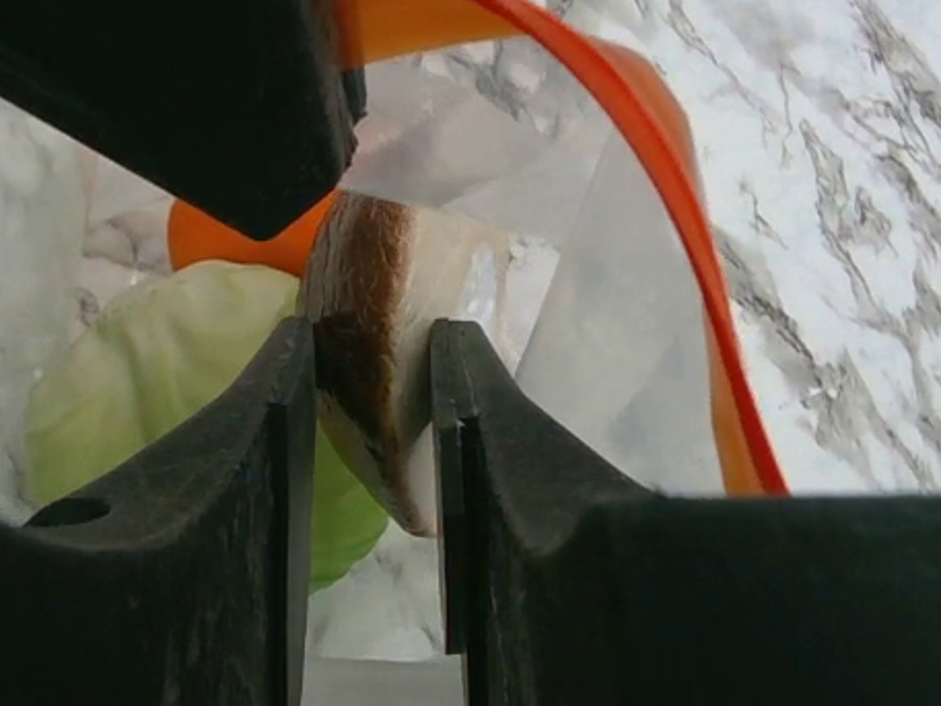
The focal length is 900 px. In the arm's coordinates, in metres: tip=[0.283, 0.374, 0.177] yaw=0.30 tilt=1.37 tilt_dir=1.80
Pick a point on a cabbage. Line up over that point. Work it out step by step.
Cabbage: at (176, 334)
Going straight down, the gripper lands at: (381, 336)
Offset right in the image ≈ -0.031 m
Offset up in the image ≈ 0.022 m
Image right, in the arm's axes = (cos(yaw), sin(yaw)) = (cos(0.30), sin(0.30)) = (0.955, 0.296)
Image up, in the arm's axes = (-sin(yaw), cos(yaw)) = (-0.296, 0.955)
Move = offset right · image right + offset up · image up = -0.031 · (0.955, 0.296) + 0.022 · (-0.296, 0.955) = (-0.036, 0.012) m
New position = tip + move = (0.283, 0.374) + (-0.036, 0.012) = (0.247, 0.386) m
Distance to move = √((-0.036)² + 0.012²) = 0.038 m
Already lined up (within 0.02 m)? 0.038 ≥ 0.02, so no
